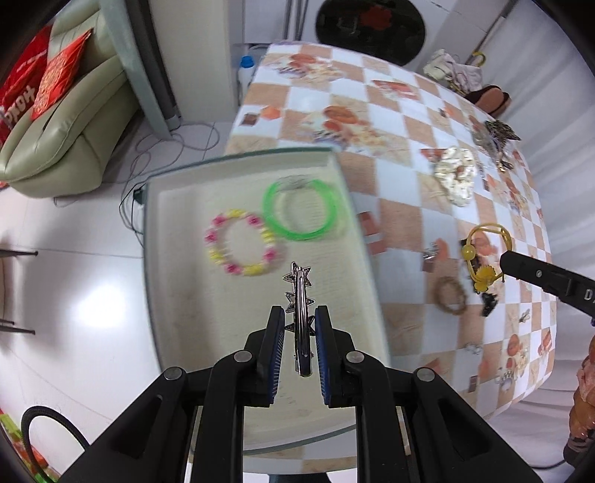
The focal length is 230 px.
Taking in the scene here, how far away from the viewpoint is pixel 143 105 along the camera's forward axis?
0.63m

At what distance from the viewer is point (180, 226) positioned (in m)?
0.23

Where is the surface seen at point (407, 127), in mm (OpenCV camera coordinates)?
(184, -218, 321)

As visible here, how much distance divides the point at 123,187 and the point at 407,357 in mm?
1175

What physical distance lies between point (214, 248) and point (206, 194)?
6.9 centimetres

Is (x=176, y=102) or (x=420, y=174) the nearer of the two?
(x=420, y=174)

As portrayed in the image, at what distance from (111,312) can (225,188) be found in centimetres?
86.1

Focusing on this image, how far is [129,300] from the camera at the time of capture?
27.65 inches

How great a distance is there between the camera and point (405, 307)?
246 mm

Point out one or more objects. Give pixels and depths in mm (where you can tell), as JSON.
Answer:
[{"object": "silver star hair clip", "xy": [300, 297], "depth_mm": 126}, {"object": "green bangle", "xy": [300, 209]}, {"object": "yellow tie", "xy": [480, 253]}, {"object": "brown braided tie", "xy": [451, 295]}, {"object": "checkered tablecloth", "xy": [402, 223], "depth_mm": 271}, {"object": "white tray", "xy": [175, 282], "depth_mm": 212}]

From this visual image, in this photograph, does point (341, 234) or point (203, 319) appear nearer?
point (203, 319)

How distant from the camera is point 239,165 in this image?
0.23 metres

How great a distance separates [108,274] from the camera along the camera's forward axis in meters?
0.71

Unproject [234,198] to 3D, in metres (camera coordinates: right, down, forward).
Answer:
(-0.073, -0.062, 0.244)

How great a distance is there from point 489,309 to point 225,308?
0.36m

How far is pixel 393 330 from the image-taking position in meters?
0.24

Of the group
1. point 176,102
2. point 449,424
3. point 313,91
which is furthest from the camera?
point 176,102

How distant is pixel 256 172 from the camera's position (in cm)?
25.3
